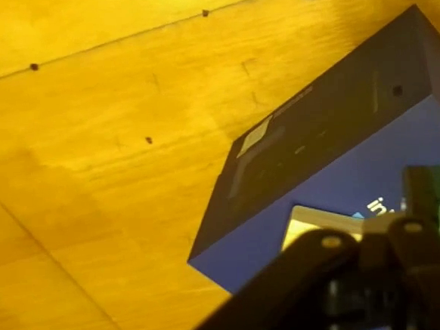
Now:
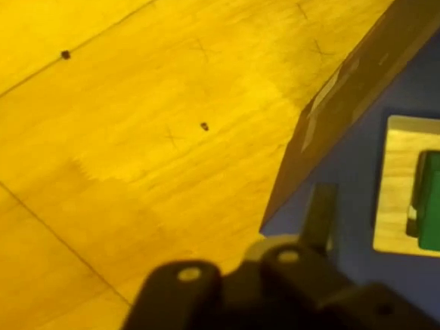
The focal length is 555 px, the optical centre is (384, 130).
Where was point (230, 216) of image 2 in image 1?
[160, 210]
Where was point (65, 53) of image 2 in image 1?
[34, 66]
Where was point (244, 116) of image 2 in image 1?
[184, 138]
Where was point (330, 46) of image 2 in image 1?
[264, 98]
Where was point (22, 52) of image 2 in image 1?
out of view
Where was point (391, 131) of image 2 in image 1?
[294, 219]
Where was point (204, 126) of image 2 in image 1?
[148, 140]
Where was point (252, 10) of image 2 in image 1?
[203, 62]
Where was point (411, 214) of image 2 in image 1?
hidden
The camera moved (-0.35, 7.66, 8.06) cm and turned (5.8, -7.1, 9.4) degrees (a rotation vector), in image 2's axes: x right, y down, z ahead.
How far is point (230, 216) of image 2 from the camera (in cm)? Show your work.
In image 1: (160, 210)
Lens distortion: small
With the camera's turn undone = (160, 210) rotated by (-5.8, 7.1, -9.4) degrees = (252, 294)
Shift in y = 294 - 216 = 78 px
Pixels from centre = 294 - 130 = 164 px
Depth = (focal length · move down - pixels from centre · move ahead) / shift = (555 · 7.66 - 164 · 8.06) / 78 = (4251.3 - 1321.84) / 78 = 2929.46 / 78 = 37.6 cm
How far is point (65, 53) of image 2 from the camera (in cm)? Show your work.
In image 1: (34, 66)
Lens distortion: small
With the camera's turn undone = (34, 66) rotated by (-5.8, 7.1, -9.4) degrees = (123, 173)
Shift in y = 173 - 53 = 120 px
Pixels from centre = 173 - 130 = 43 px
Depth = (focal length · move down - pixels from centre · move ahead) / shift = (555 · 7.66 - 43 · 8.06) / 120 = (4251.3 - 346.58) / 120 = 3904.72 / 120 = 32.5 cm
